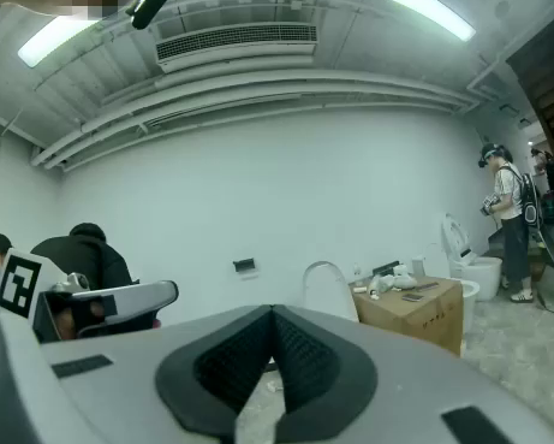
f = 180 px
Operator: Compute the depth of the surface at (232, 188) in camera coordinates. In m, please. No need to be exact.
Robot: It's 1.61 m away.
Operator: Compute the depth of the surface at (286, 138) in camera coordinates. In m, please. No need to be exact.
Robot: It's 1.71 m away.
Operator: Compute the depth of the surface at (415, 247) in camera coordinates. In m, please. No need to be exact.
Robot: It's 1.67 m away.
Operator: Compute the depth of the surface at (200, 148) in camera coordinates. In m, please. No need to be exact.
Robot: It's 1.63 m away.
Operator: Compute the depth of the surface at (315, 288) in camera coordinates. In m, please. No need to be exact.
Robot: It's 1.32 m away.
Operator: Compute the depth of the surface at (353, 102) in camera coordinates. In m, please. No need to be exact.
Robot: It's 1.71 m away.
